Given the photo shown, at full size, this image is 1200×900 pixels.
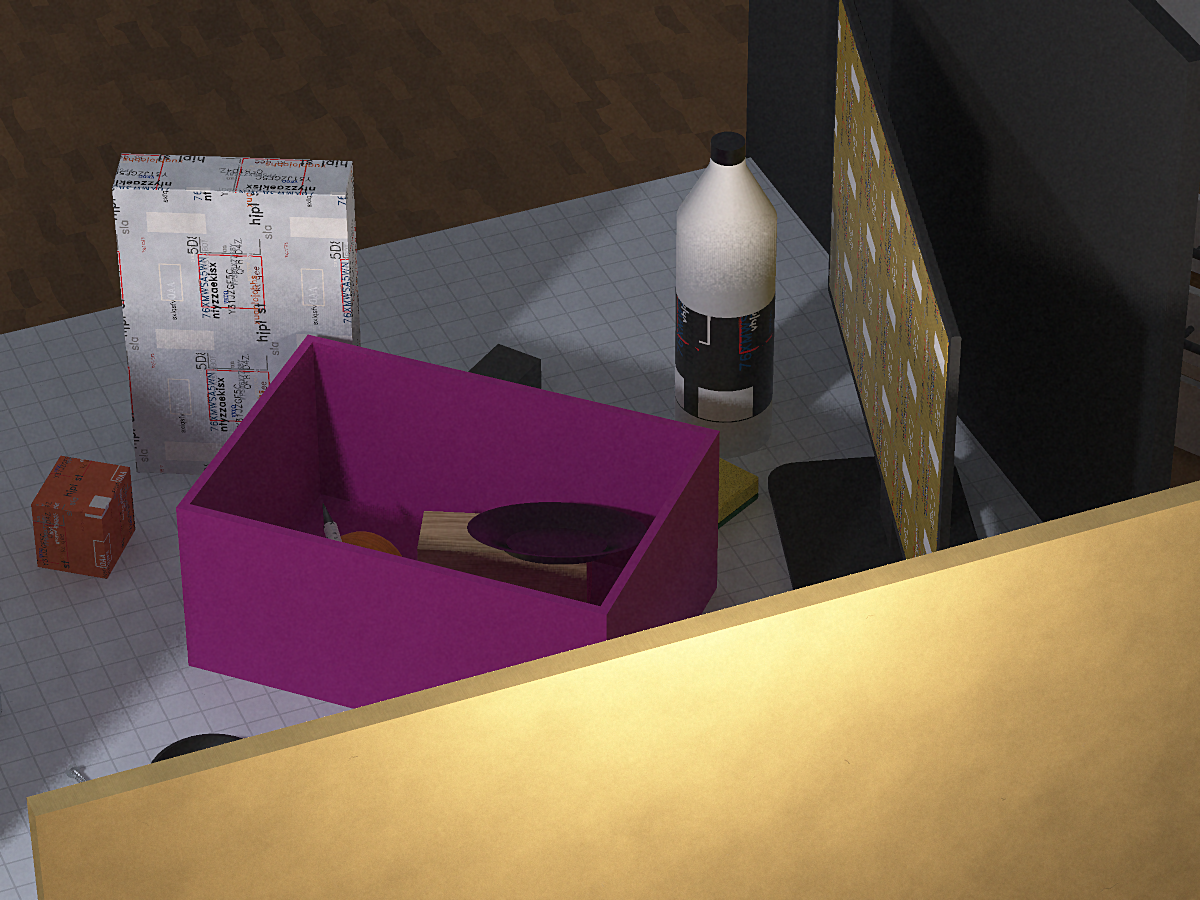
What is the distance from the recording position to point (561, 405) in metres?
3.687

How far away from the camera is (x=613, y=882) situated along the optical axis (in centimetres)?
307.5

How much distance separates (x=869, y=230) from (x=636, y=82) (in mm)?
2137

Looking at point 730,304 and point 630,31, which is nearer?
point 730,304

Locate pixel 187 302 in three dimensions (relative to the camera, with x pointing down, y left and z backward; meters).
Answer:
(-0.128, 0.357, -3.765)

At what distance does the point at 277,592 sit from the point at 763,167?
891 mm

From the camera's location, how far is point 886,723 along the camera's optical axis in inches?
121.73

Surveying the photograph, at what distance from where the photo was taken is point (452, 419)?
3743mm

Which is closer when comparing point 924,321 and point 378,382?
point 924,321

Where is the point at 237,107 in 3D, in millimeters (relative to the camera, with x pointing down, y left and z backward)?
(-454, 480, -5756)

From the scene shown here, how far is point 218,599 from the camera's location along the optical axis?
3612 mm

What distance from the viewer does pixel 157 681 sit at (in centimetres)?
365.6

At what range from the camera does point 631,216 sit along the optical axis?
4.202 meters

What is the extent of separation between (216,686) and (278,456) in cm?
21.6

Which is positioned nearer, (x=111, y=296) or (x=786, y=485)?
(x=786, y=485)

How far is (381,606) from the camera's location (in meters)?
3.546

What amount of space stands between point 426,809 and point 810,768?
0.297 m

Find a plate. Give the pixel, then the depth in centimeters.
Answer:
[556, 531], 368.0 centimeters
